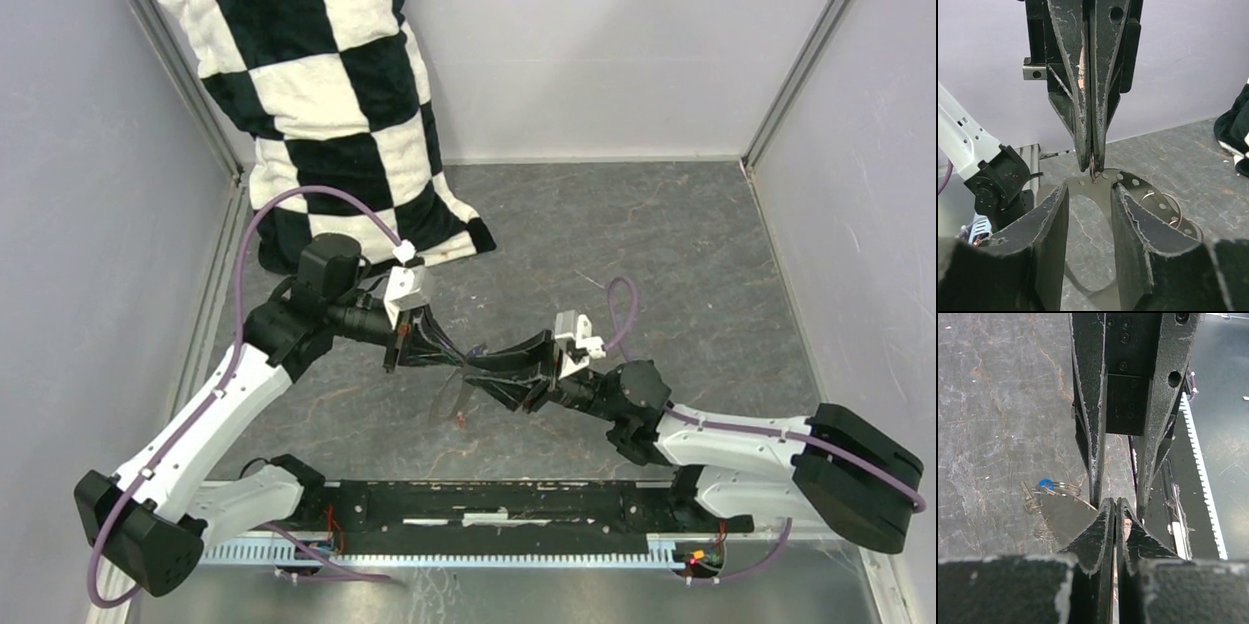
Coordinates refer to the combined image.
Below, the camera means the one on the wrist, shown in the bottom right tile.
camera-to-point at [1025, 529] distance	40.2 cm
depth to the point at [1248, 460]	49.5 cm
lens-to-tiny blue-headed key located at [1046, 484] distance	43.6 cm
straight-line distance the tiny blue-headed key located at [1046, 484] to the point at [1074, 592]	40.3 cm
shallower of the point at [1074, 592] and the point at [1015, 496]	The point at [1074, 592]
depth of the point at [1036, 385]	52.1 cm
